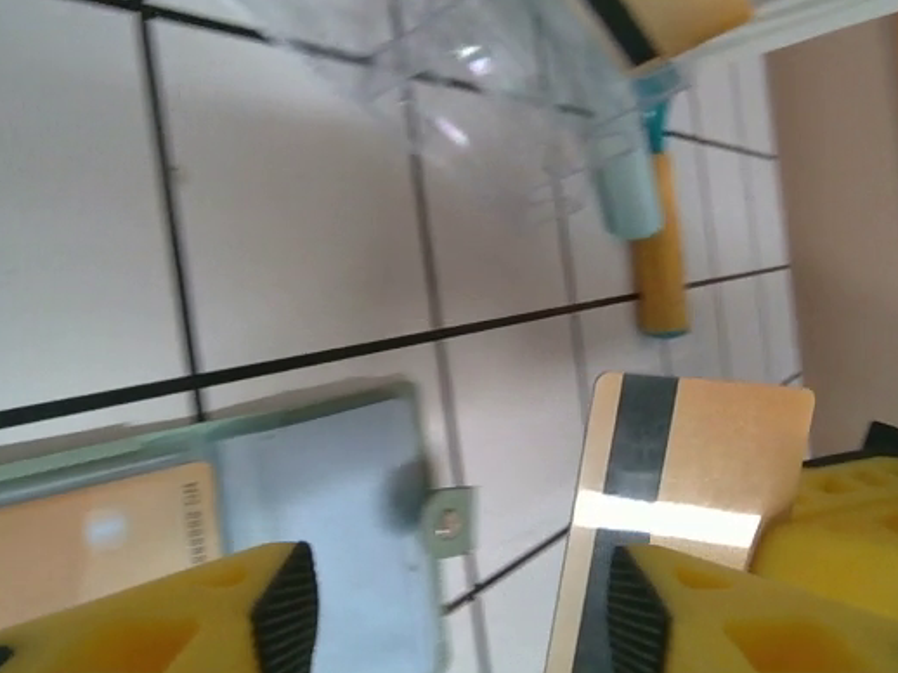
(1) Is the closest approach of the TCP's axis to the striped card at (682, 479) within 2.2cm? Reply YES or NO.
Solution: NO.
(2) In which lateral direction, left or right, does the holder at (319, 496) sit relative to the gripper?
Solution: Left.
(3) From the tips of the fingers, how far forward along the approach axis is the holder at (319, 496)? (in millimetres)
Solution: Roughly 87mm.
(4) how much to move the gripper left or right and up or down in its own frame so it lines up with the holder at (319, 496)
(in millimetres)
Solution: 40mm to the left / 60mm down.
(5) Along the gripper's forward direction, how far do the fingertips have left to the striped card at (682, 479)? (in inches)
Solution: Roughly 1.7in.
